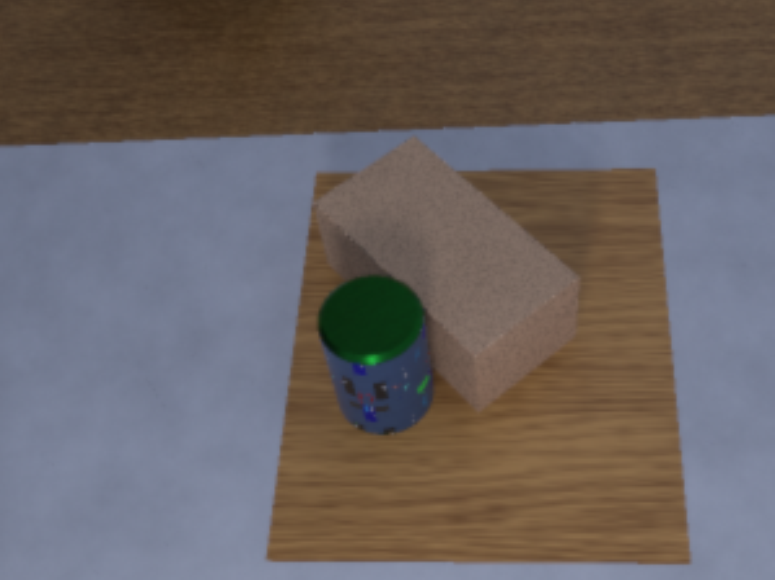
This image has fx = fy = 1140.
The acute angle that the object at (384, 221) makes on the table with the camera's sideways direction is 51°.
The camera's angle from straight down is 36°.
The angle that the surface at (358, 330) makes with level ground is 0°.
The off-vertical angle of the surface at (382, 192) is 90°.
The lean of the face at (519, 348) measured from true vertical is 0°.
